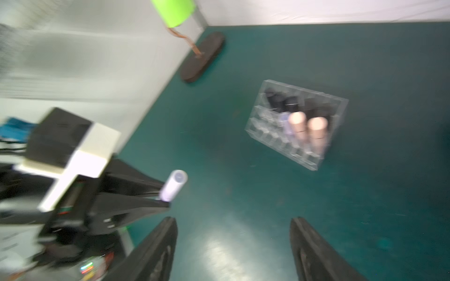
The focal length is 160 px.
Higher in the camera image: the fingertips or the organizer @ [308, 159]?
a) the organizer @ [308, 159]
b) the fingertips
a) the organizer @ [308, 159]
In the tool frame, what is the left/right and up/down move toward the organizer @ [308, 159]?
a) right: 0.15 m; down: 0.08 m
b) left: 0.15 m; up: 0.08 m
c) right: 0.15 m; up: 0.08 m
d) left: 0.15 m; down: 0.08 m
a) right: 0.15 m; down: 0.08 m
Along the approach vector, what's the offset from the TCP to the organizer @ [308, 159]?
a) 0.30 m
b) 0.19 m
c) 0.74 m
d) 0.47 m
b) 0.19 m
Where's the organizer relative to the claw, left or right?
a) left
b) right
b) right
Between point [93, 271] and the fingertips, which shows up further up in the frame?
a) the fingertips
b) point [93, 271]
a) the fingertips
